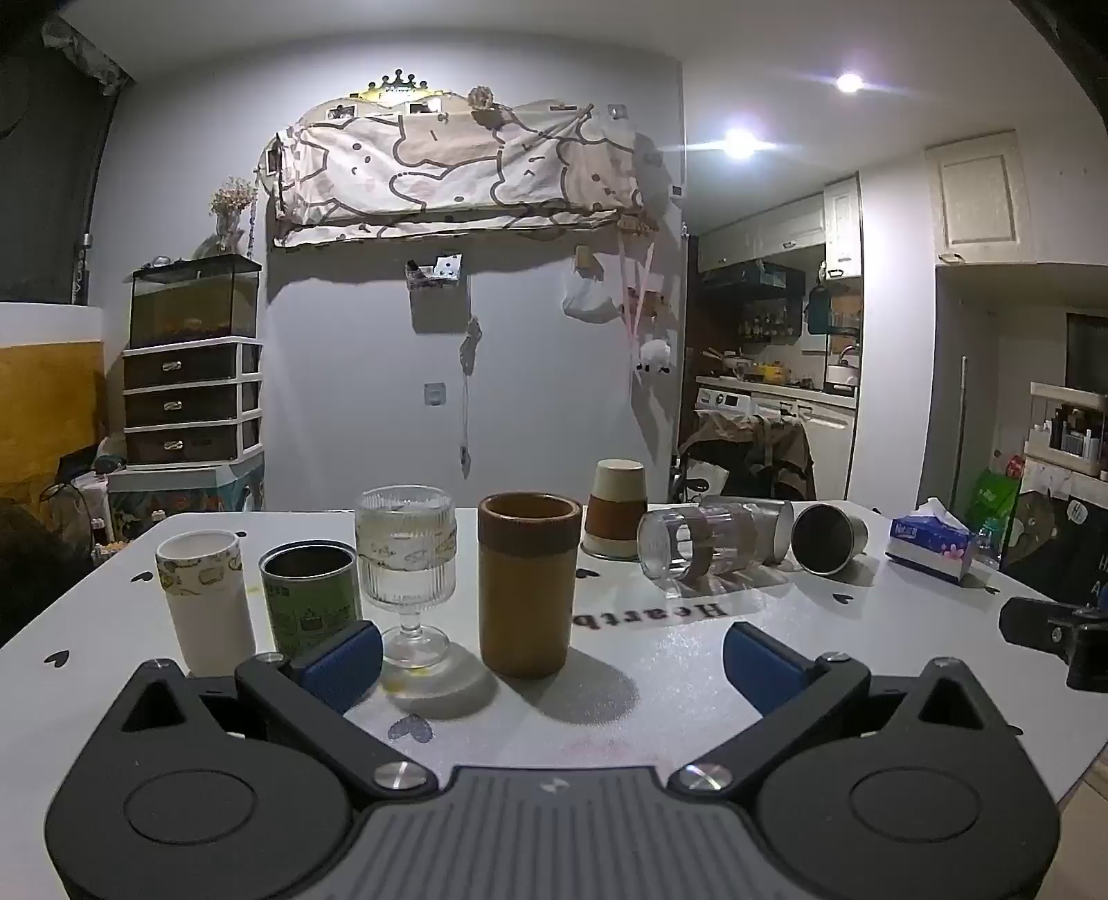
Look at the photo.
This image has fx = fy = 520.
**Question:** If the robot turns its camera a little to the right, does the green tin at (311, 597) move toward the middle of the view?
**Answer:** No.

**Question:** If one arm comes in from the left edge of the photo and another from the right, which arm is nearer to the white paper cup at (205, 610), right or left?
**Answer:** Left.

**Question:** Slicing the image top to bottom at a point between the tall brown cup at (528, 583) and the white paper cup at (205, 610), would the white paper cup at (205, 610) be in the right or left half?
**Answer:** Left.

